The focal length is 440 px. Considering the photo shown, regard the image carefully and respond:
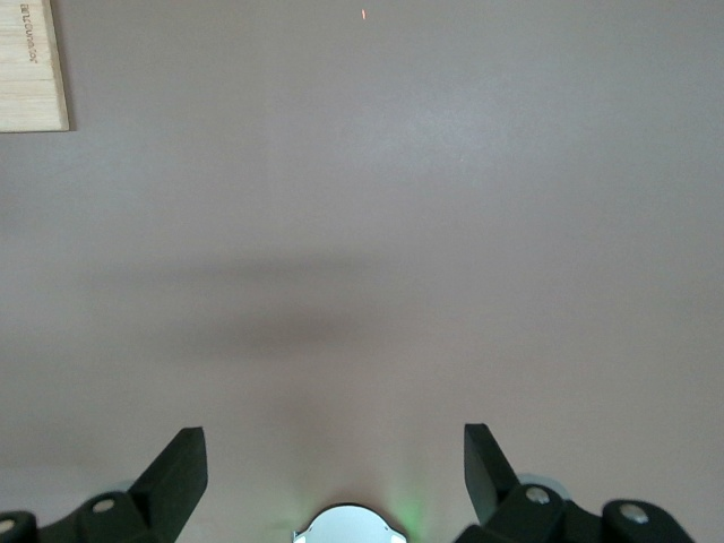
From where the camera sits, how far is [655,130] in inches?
22.91

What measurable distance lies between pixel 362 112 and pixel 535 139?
23.6 centimetres

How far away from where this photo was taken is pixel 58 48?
577mm

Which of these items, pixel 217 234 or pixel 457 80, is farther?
pixel 217 234

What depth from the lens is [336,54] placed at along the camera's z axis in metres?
0.572

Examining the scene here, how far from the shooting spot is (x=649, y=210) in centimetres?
60.4

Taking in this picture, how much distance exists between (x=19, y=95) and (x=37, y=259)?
226 millimetres

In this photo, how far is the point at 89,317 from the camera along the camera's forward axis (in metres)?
0.656

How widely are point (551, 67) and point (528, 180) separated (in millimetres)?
147

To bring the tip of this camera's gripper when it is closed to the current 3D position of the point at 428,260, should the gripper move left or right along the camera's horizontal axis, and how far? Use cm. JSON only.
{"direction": "right", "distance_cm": 10.1}

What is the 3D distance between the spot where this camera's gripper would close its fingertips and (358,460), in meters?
0.586

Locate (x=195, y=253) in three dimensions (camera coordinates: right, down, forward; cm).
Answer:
(-24.6, -2.8, 63.3)

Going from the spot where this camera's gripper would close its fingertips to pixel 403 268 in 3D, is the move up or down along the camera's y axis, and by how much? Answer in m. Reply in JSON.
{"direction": "up", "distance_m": 0.066}

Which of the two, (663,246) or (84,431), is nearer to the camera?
(663,246)

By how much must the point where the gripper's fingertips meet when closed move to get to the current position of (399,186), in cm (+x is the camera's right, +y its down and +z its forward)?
(5.9, -18.0, 44.2)

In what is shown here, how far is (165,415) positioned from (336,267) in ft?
1.196

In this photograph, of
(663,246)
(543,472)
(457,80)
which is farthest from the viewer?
(543,472)

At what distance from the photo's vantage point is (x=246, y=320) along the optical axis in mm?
652

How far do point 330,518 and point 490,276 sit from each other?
1.524 ft

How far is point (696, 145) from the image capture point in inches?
23.01

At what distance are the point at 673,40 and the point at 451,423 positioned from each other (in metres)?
0.607

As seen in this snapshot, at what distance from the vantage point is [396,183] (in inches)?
23.81

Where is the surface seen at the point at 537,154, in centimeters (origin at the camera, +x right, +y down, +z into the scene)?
(23.5, -16.2, 59.2)

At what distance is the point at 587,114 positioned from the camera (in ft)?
1.902

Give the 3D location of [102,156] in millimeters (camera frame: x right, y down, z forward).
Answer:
(-367, -163, 607)

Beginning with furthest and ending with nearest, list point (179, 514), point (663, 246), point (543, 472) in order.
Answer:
point (543, 472)
point (663, 246)
point (179, 514)

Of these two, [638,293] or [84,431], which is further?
[84,431]
